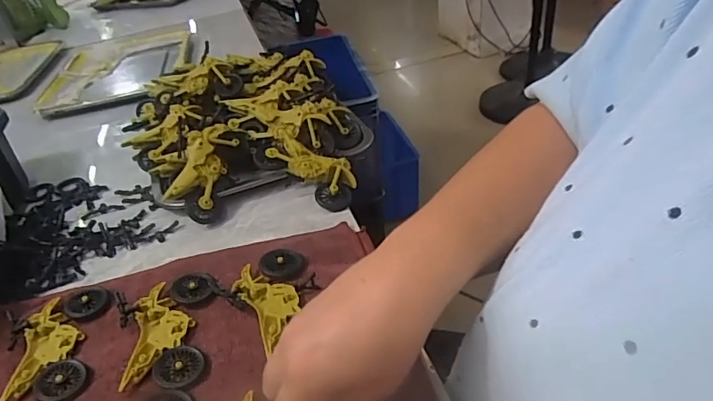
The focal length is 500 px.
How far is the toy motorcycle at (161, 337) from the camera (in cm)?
39.6
